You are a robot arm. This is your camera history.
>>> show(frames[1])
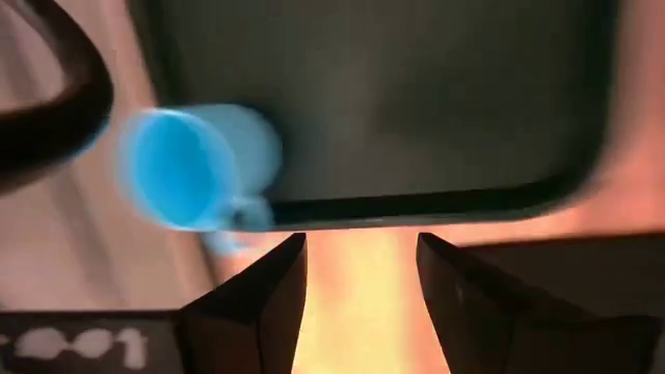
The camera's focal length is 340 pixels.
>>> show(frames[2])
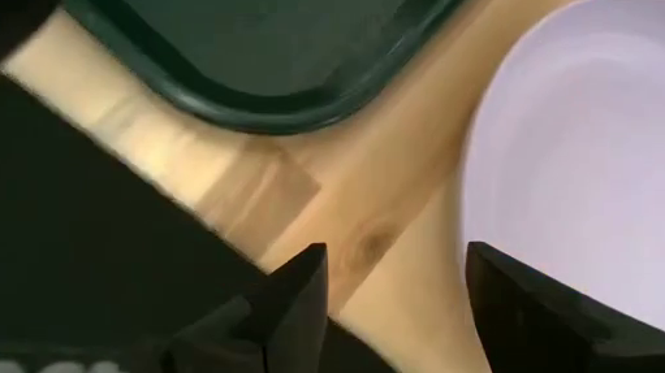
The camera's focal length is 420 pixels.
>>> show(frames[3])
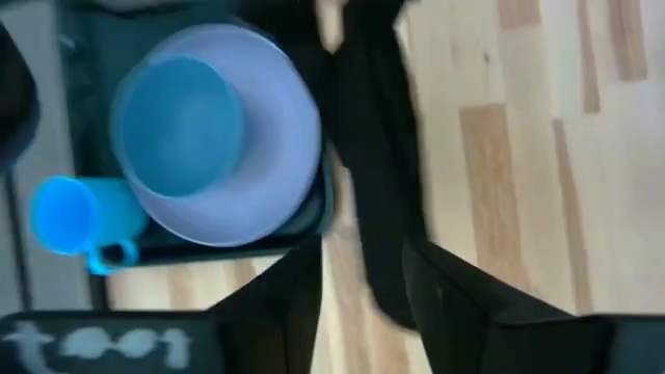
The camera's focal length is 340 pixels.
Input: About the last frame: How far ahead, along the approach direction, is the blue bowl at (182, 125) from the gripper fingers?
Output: The blue bowl at (182, 125) is 30.5 cm ahead.
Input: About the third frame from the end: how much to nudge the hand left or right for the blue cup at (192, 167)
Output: Approximately 12.5 cm left.
